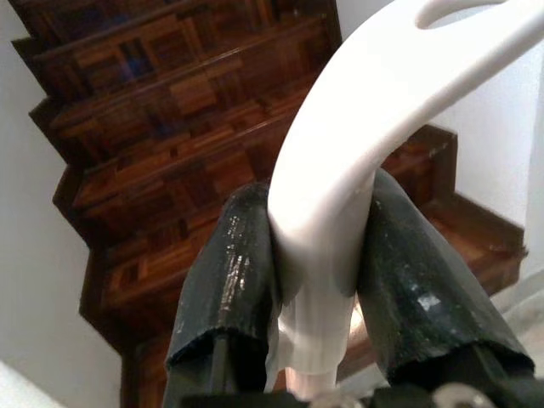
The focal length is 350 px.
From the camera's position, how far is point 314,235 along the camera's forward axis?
0.06 m

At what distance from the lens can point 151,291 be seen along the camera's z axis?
2.589 feet

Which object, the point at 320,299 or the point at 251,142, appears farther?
the point at 251,142

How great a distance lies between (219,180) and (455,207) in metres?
0.60

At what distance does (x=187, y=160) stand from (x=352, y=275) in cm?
84.7

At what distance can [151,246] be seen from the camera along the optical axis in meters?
0.90

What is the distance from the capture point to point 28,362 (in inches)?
21.21

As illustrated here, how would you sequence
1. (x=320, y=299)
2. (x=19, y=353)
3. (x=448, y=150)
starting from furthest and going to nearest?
1. (x=448, y=150)
2. (x=19, y=353)
3. (x=320, y=299)

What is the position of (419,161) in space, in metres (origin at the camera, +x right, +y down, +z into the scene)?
(0.352, -0.092, 0.819)

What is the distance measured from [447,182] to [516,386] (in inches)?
32.86

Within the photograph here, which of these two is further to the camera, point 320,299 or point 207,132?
point 207,132

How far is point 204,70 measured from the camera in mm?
1001

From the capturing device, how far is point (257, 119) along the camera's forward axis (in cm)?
92.6

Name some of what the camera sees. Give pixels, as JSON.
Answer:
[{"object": "white dustpan handle", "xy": [357, 135]}]

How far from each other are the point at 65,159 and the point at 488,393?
1127 millimetres

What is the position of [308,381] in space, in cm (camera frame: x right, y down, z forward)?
(1.2, 5.7, 10.8)

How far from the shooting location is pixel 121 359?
2.610 feet

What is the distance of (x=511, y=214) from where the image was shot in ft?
2.35
